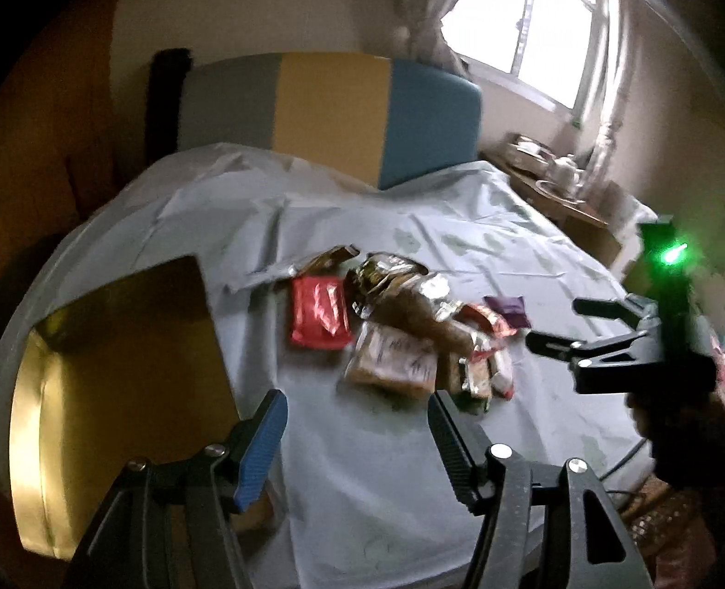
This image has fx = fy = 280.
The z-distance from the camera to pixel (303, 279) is 322mm.
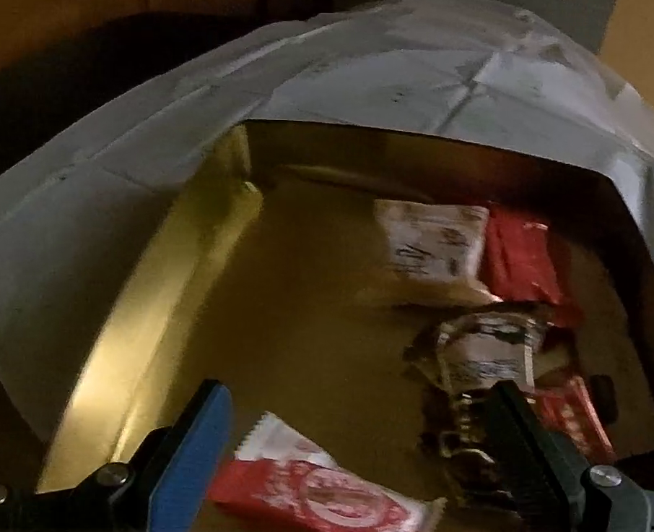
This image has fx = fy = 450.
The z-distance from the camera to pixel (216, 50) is 526mm.
